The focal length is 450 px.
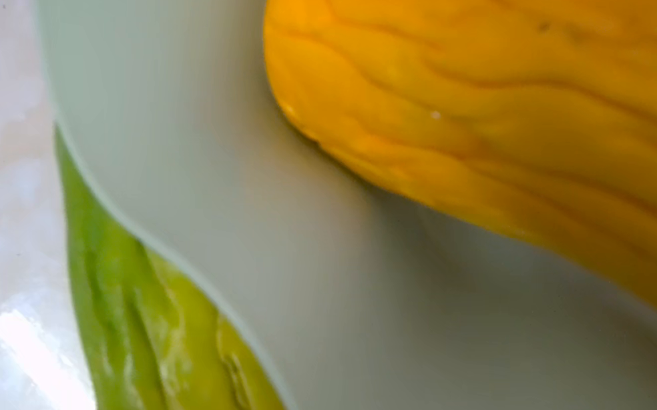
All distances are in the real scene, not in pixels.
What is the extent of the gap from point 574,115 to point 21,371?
136 mm

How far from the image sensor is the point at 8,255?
0.370 feet

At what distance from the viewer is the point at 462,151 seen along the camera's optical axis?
71 mm

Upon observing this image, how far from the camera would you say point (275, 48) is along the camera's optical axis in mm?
80

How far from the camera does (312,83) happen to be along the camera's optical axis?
7.9cm

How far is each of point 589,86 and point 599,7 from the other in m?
0.010

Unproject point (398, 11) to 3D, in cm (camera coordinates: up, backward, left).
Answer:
(2.7, -7.4, -0.9)

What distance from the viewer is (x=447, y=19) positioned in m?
0.072

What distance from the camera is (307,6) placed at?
0.077 meters

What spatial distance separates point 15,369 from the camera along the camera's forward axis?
11.0cm

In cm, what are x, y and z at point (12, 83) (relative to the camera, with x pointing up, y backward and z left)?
(3.4, -11.8, 9.4)

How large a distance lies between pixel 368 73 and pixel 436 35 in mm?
10

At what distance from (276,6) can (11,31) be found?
9.6 centimetres

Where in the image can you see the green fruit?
(180, 379)

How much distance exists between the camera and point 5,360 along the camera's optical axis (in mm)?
110
